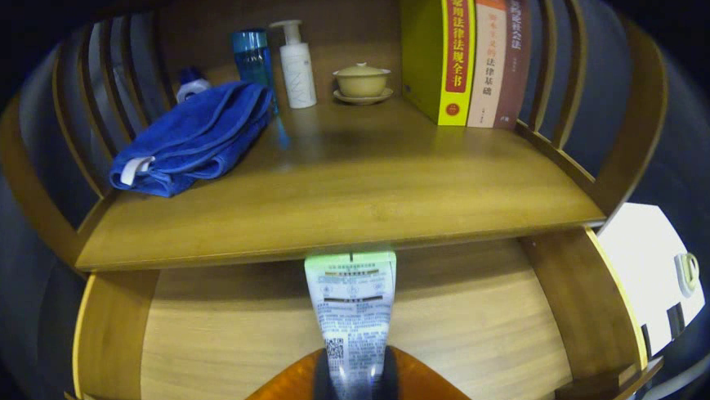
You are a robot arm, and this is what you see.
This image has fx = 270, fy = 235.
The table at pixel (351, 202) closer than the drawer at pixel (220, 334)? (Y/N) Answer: Y
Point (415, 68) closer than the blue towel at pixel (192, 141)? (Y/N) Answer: N
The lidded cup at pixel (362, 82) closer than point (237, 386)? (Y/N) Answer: N
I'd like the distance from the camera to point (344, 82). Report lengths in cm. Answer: 35.6 cm
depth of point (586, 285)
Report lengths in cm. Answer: 19.4 cm
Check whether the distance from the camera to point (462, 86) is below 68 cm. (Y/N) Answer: Y
